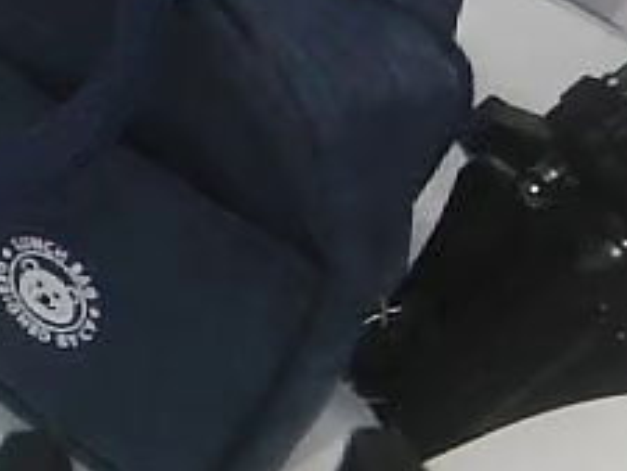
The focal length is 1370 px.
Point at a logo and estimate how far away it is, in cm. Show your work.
Pixel: (51, 296)
Edges: (2, 248), (93, 338)
Span in the image = √((93 - 2)² + (338 - 248)²) = 128 px
Physical span ≈ 3.5 cm
Distance from the camera = focal length × physical span / span in the image = 1370 × 3.5 / 128 = 37.5 cm
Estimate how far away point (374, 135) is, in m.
0.30
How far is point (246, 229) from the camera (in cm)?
32.5
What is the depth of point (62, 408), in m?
0.40
